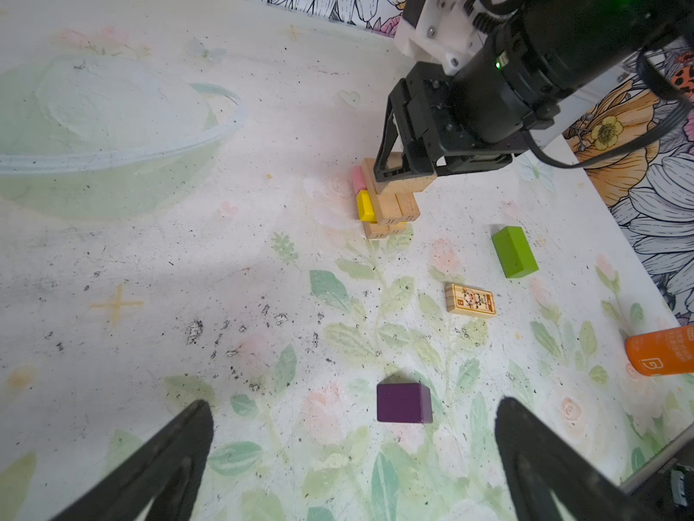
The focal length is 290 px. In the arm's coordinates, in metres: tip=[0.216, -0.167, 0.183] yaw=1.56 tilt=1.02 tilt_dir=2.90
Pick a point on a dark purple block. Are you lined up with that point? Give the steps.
Dark purple block: at (405, 406)
Going straight down, the gripper lands at: (278, 425)
Offset right in the picture ≈ 0.106 m
Offset up in the picture ≈ 0.013 m
Picture right, in the arm's axes = (cos(yaw), sin(yaw)) = (cos(1.56), sin(1.56)) = (0.011, 1.000)
Picture up, in the arm's axes = (-sin(yaw), cos(yaw)) = (-1.000, 0.011)
Move = offset right · picture right + offset up · picture up = 0.106 · (0.011, 1.000) + 0.013 · (-1.000, 0.011) = (-0.012, 0.106) m
Goal = tip + move = (0.216, -0.167) + (-0.012, 0.106) = (0.204, -0.061) m
Distance to move = √((-0.012)² + 0.106²) = 0.107 m
Lined up (within 0.02 m)? 0.107 ≥ 0.02, so no
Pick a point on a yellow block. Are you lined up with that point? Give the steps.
Yellow block: at (365, 205)
Going straight down, the gripper lands at: (278, 425)
Offset right in the picture ≈ 0.066 m
Offset up in the picture ≈ 0.199 m
Picture right, in the arm's axes = (cos(yaw), sin(yaw)) = (cos(1.56), sin(1.56)) = (0.011, 1.000)
Picture up, in the arm's axes = (-sin(yaw), cos(yaw)) = (-1.000, 0.011)
Move = offset right · picture right + offset up · picture up = 0.066 · (0.011, 1.000) + 0.199 · (-1.000, 0.011) = (-0.198, 0.068) m
Goal = tip + move = (0.216, -0.167) + (-0.198, 0.068) = (0.018, -0.099) m
Distance to move = √((-0.198)² + 0.068²) = 0.209 m
Lined up (within 0.02 m)? 0.209 ≥ 0.02, so no
